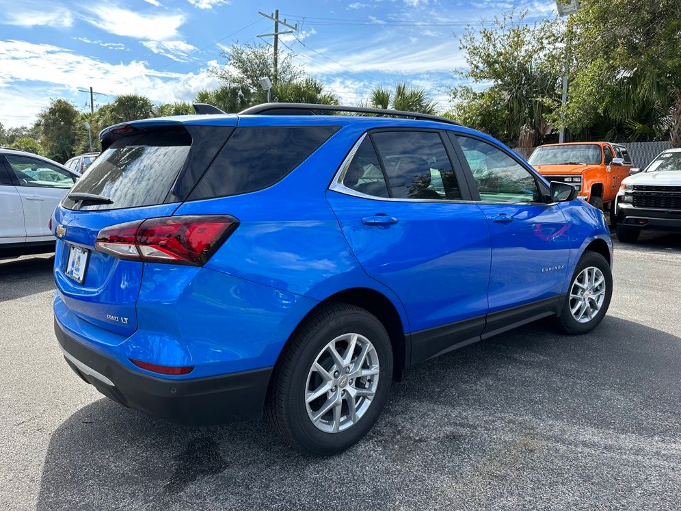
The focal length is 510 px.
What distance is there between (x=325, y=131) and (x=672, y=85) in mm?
12858

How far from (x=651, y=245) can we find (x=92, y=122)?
49.9 m

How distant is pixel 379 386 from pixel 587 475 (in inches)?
42.1

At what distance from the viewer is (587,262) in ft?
14.1

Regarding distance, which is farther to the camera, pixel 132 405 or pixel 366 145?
pixel 366 145

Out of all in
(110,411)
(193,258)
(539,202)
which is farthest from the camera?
(539,202)

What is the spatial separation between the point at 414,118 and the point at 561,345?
90.3 inches

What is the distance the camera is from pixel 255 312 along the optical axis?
2163 mm

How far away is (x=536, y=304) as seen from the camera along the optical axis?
12.4 ft

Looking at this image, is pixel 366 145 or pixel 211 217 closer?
pixel 211 217

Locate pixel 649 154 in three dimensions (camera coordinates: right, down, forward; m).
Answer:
(10.59, -3.47, 17.49)

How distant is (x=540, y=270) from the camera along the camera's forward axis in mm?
3730

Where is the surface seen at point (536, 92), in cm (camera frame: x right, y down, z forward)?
(784, -654, 2041)

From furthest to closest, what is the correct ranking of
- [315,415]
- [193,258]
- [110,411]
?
[110,411], [315,415], [193,258]

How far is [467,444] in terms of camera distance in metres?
2.69

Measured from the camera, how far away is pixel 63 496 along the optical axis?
2.27 metres

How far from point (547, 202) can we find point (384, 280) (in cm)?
187

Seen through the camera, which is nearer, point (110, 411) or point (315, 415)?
point (315, 415)

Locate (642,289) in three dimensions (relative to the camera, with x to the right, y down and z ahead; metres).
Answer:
(3.66, 0.41, 6.17)

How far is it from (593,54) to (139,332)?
555 inches

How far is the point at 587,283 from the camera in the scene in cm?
436

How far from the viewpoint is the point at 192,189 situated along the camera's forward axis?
7.11 feet

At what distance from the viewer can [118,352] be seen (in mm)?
2179
